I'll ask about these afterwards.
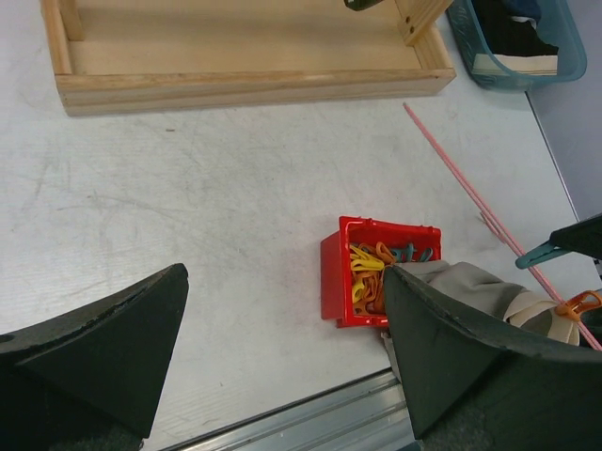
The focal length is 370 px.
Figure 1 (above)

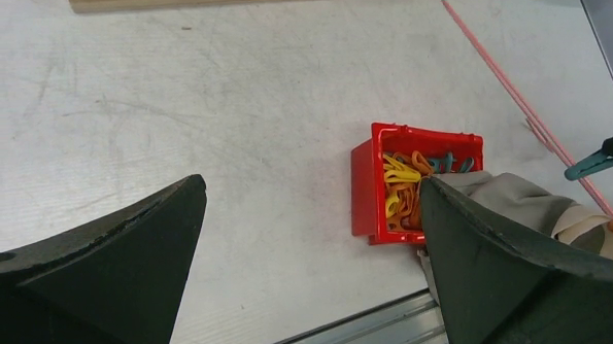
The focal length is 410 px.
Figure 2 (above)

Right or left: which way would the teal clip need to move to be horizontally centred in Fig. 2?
left
